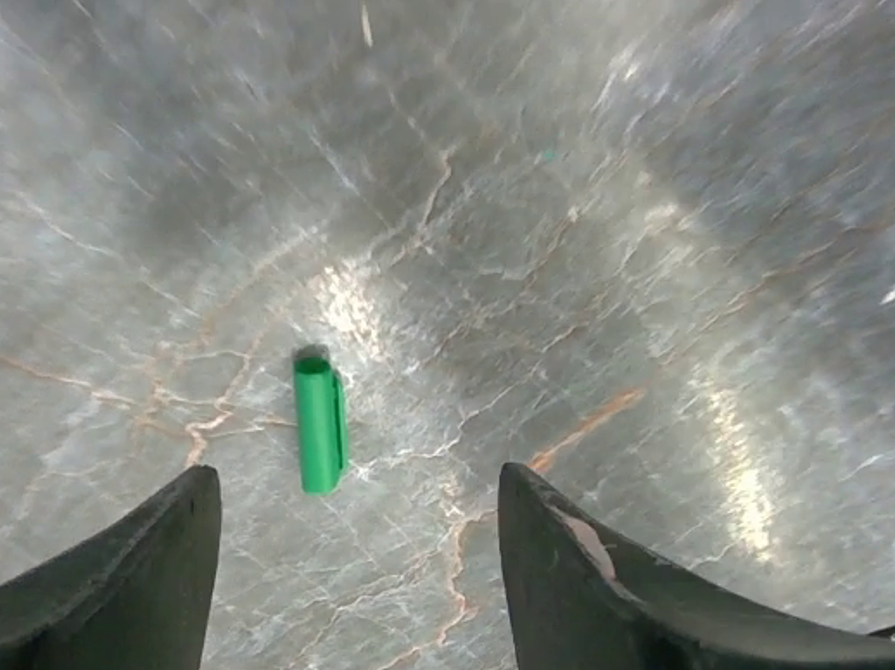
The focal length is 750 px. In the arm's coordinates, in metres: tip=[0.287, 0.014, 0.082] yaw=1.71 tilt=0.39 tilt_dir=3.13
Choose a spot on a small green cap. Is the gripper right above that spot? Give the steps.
Small green cap: pixel (322, 423)
Spot straight below the gripper: (341, 332)
Gap right in the image ~ -0.007 m
Gap up in the image ~ -0.027 m
Image right, in the arm's axes = (cos(yaw), sin(yaw)) = (cos(1.71), sin(1.71)) = (-0.139, 0.990)
Image up, in the arm's axes = (-sin(yaw), cos(yaw)) = (-0.990, -0.139)
Move = gap right * image right + gap up * image up = -0.007 * (-0.139, 0.990) + (-0.027) * (-0.990, -0.139) = (0.028, -0.003) m
Goal = tip + move = (0.287, 0.014) + (0.028, -0.003) = (0.315, 0.011) m
Length of the move = sqrt(0.028**2 + (-0.003)**2) = 0.028 m
Lined up (within 0.02 m)? 0.028 >= 0.02, so no
